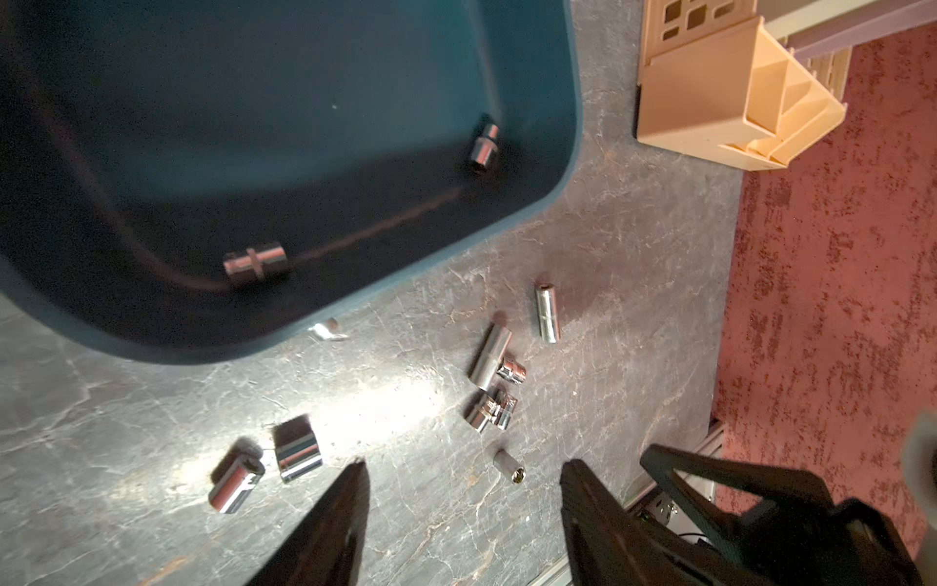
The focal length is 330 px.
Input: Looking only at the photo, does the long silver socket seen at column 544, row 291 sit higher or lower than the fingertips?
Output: higher
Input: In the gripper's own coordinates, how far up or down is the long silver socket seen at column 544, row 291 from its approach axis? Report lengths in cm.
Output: down: 4.0 cm
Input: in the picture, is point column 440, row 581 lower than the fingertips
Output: yes
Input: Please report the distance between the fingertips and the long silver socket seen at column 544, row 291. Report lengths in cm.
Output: 20.6 cm
